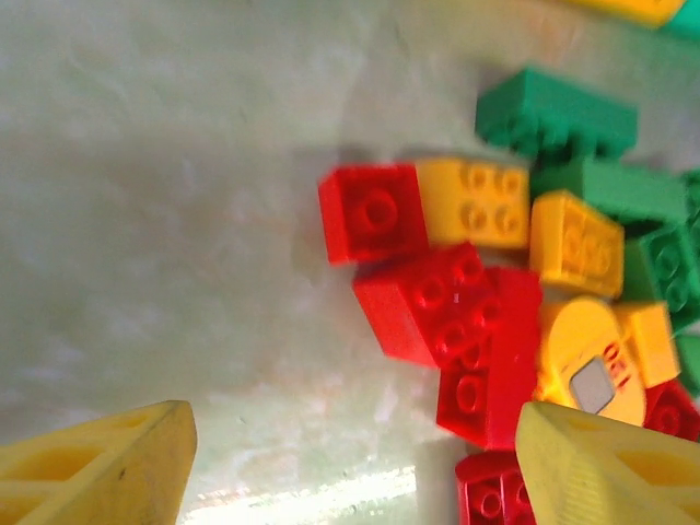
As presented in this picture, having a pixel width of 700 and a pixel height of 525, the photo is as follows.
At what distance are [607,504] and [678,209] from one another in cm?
18.2

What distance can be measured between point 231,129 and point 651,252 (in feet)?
0.644

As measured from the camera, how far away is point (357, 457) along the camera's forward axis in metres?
0.161

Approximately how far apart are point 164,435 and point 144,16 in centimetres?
14.1

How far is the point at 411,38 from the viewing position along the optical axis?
0.187 metres

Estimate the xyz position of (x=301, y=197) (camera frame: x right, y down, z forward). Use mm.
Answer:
(-18, -24, 162)

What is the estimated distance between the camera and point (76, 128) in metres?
0.137

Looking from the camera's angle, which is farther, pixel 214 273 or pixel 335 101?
pixel 335 101

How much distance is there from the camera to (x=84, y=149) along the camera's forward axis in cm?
13.8

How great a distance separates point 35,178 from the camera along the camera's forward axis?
0.132 m

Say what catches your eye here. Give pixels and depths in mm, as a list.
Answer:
- red brick (372,213): 149 mm

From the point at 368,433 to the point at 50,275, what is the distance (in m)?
0.121

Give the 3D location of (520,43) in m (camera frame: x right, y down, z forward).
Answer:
(0.084, -0.108, 0.210)

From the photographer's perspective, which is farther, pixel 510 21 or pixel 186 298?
pixel 510 21

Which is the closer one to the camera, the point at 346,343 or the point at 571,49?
the point at 346,343

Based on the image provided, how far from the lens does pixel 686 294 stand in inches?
8.07

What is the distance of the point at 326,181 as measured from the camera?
0.494ft

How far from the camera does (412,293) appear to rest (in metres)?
0.132
